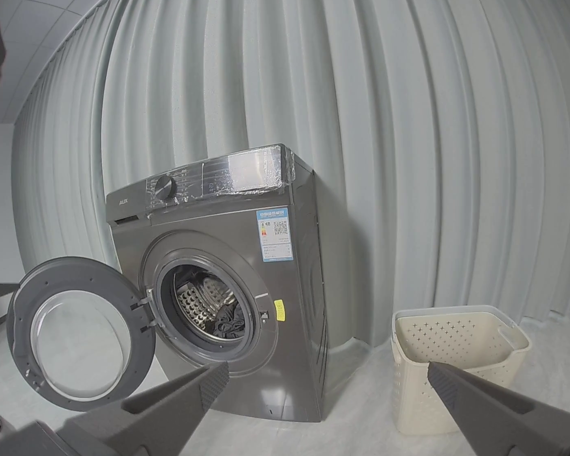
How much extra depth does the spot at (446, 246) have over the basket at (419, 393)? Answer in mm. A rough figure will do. 355 mm.
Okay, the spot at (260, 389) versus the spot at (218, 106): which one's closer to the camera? The spot at (260, 389).
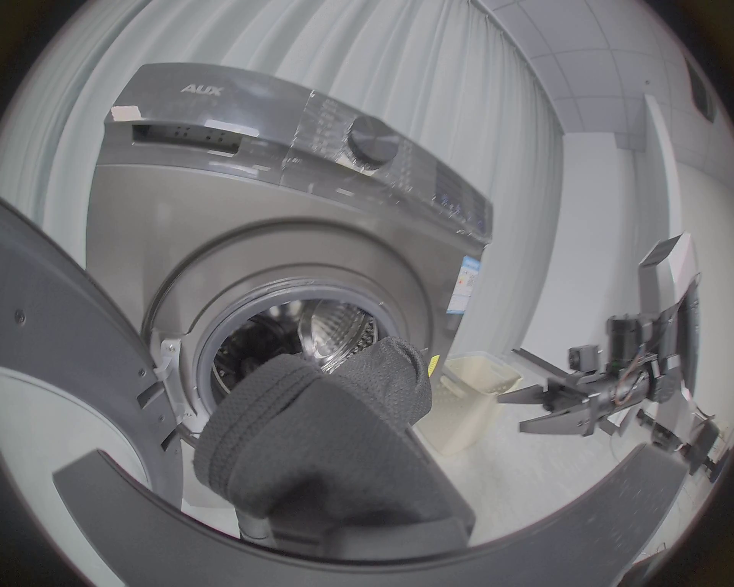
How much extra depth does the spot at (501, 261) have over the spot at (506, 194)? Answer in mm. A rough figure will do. 171 mm.
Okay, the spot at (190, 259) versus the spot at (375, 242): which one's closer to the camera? The spot at (190, 259).
